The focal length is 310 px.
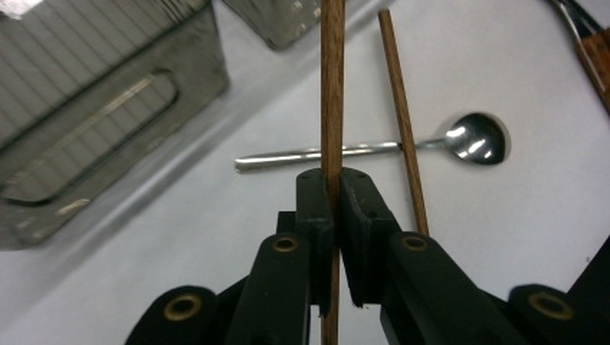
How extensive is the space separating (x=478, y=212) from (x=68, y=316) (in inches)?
9.71

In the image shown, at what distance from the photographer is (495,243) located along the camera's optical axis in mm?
197

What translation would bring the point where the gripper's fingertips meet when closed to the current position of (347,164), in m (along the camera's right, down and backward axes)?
(0.017, -0.013, -0.086)

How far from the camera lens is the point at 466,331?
0.151ft

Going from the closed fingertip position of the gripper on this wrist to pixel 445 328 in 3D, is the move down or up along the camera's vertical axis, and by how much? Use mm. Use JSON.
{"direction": "down", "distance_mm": 16}

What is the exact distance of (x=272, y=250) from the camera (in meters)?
0.066

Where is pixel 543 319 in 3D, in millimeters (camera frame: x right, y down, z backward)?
(39, 24, -51)

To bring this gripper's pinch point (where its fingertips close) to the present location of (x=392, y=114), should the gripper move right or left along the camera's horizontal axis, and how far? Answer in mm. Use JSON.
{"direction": "right", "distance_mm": 49}

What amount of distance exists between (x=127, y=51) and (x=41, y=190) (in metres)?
0.074

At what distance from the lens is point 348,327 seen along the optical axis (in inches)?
7.04

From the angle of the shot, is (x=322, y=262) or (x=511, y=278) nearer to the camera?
(x=322, y=262)

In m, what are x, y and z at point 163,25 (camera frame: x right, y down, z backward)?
(-0.057, -0.060, -0.125)

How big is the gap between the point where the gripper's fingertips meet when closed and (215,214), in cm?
9.7

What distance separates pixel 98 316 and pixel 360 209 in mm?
169

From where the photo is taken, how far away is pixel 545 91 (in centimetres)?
22.5

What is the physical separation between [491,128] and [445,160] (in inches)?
1.53

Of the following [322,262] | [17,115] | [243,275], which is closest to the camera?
[322,262]

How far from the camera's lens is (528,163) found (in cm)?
21.1

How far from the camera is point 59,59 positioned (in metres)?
0.117

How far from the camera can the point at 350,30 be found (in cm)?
22.0

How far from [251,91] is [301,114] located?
0.036 m

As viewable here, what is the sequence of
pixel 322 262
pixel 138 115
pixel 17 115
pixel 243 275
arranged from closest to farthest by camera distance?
pixel 322 262 < pixel 17 115 < pixel 138 115 < pixel 243 275

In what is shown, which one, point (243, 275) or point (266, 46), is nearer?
point (243, 275)

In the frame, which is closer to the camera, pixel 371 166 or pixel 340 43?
pixel 340 43

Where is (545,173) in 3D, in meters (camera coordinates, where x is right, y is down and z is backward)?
(0.164, 0.000, -0.211)

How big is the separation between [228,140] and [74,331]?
0.433 ft

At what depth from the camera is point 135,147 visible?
0.167 meters
